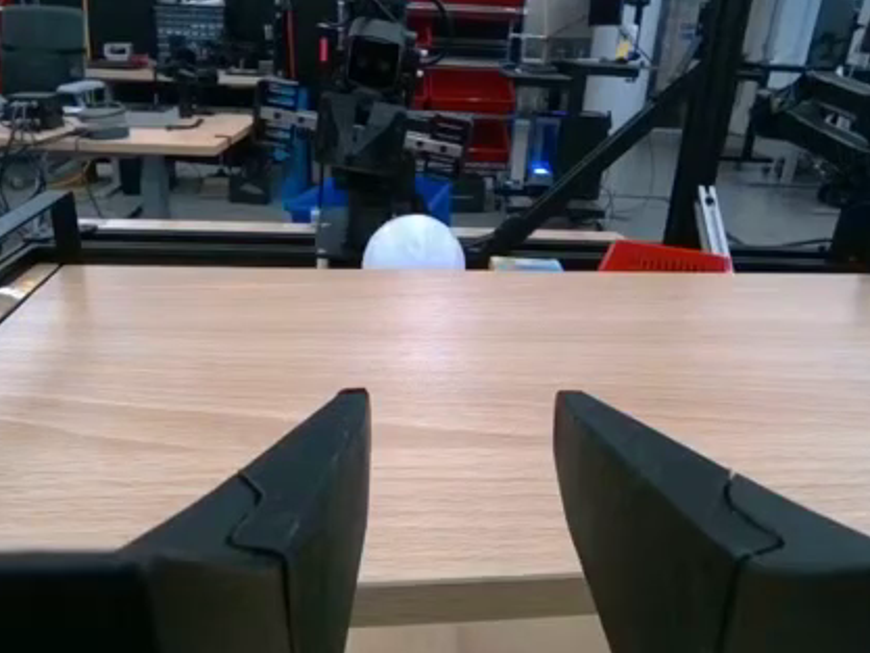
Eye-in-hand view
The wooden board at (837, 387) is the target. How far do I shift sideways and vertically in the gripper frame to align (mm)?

Move the gripper 144 millimeters to the right and 52 millimeters down.

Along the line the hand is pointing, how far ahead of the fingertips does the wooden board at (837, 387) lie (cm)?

11.9 centimeters forward.

